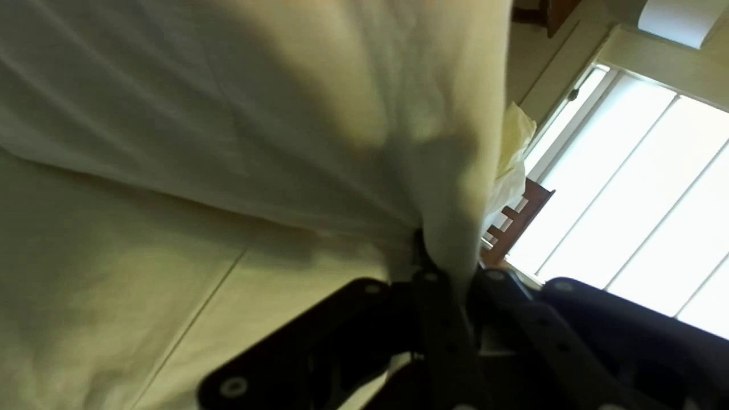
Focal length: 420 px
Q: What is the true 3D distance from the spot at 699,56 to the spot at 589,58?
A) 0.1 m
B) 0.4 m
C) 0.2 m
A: B) 0.4 m
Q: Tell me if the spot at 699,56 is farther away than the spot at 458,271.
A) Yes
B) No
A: A) Yes
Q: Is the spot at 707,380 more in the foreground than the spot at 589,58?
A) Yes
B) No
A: A) Yes
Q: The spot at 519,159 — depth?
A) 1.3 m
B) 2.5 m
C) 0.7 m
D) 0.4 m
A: A) 1.3 m
